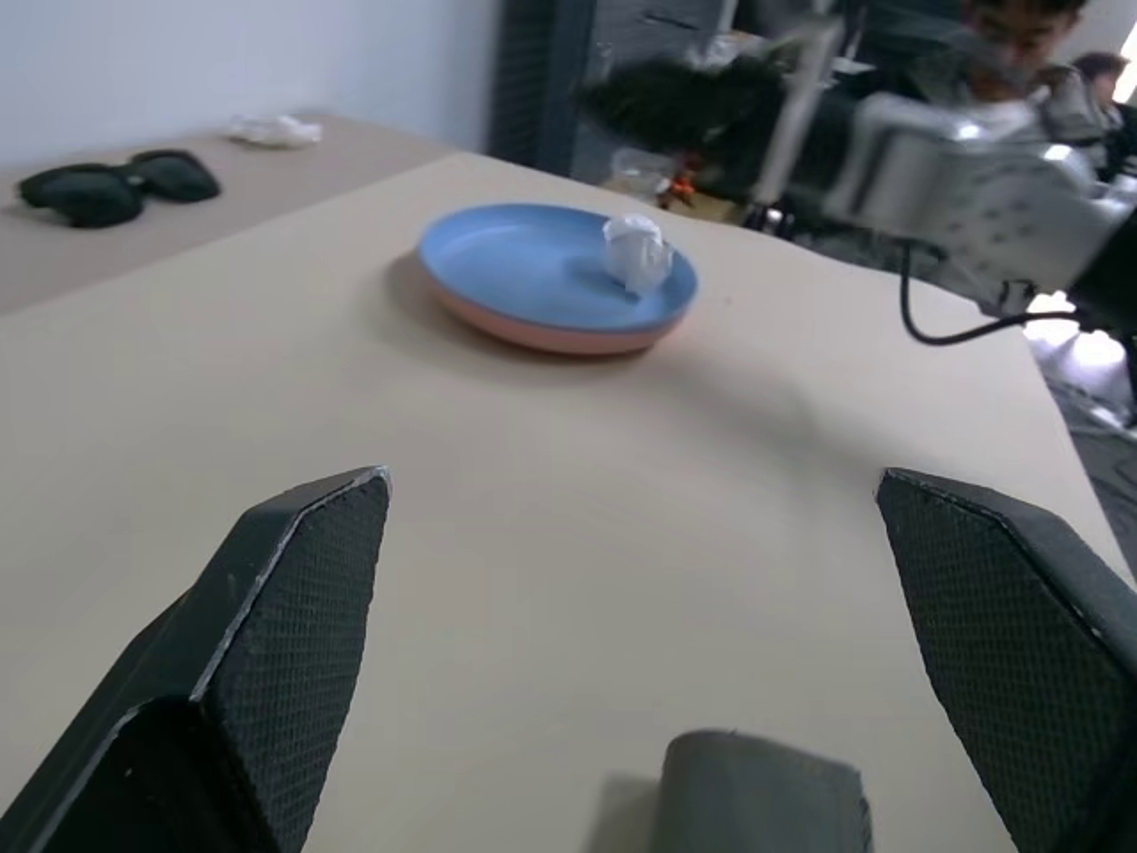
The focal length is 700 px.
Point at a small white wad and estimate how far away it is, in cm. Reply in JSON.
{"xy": [635, 253], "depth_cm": 49.6}
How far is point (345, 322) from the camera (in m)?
0.416
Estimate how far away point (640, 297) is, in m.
0.502
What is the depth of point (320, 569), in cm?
7.8
